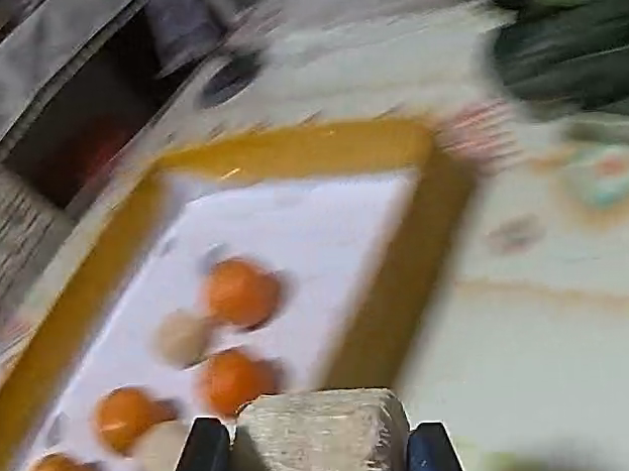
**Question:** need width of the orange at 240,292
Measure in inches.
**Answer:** Approximately 1.5 inches

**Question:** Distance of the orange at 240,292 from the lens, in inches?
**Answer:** Approximately 11.9 inches

